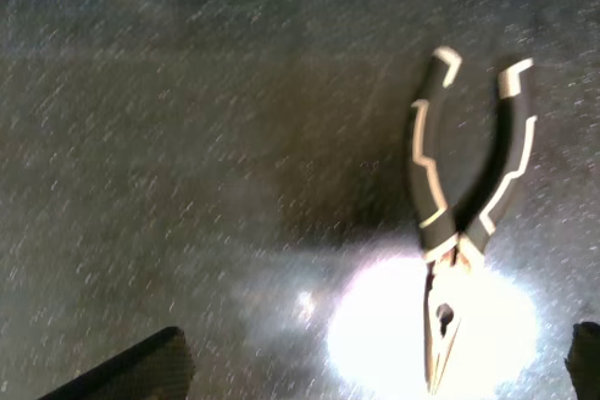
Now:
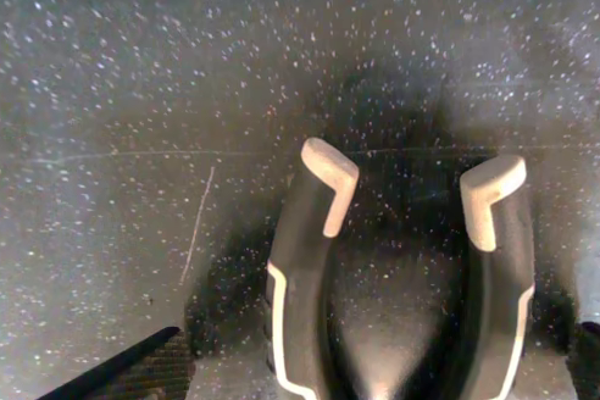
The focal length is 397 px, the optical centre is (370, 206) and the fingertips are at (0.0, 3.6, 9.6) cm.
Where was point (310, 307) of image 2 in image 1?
[435, 121]
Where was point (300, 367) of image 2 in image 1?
[428, 149]
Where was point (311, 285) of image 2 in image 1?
[436, 110]
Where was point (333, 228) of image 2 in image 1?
[447, 83]
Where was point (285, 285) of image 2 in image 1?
[426, 107]
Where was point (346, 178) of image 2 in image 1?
[454, 61]
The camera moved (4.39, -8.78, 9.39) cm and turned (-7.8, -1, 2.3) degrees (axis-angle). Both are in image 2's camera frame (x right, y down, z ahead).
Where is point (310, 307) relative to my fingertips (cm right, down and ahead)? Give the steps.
Same point in image 1: (435, 121)
Lens distortion: small
Corrected for the turn = (435, 121) rotated by (7.8, 1, -2.3) degrees = (440, 59)
Parallax in y = 59 - 307 = -248 px
Pixels from centre = 59 - 206 = -147 px
Depth = (focal length * move down - pixels from centre * move ahead) / parallax = (397 * (-8.78) - (-147) * 9.39) / (-248) = (-3485.66 - (-1380.33)) / (-248) = -2105.33 / (-248) = 8.5 cm
Right of the camera = (x - centre x) * depth / focal length = (310 - 370) * 8.5 / 397 = -1.3 cm
Down from the camera = (y - centre y) * depth / focal length = (307 - 206) * 8.5 / 397 = 2.2 cm
From the fingertips = (right, down, depth) - fingertips = (-1.3, 2.2, 8.5) - (0.0, 3.6, 9.6) = (-1.3, -1.4, -1.1) cm
Between the fingers? maybe
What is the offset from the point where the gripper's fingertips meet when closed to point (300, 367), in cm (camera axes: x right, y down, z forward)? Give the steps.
Same point in image 1: (428, 149)
Lens distortion: small
Corrected for the turn = (428, 149) rotated by (7.8, 1, -2.3) degrees = (433, 90)
Parallax in y = 90 - 367 = -277 px
Pixels from centre = 90 - 206 = -116 px
Depth = (focal length * move down - pixels from centre * move ahead) / parallax = (397 * (-8.78) - (-116) * 9.39) / (-277) = (-3485.66 - (-1089.24)) / (-277) = -2396.42 / (-277) = 8.7 cm
Right of the camera = (x - centre x) * depth / focal length = (300 - 370) * 8.7 / 397 = -1.5 cm
Down from the camera = (y - centre y) * depth / focal length = (367 - 206) * 8.7 / 397 = 3.5 cm
From the fingertips = (right, down, depth) - fingertips = (-1.5, 3.5, 8.7) - (0.0, 3.6, 9.6) = (-1.5, -0.1, -0.9) cm
Between the fingers? yes
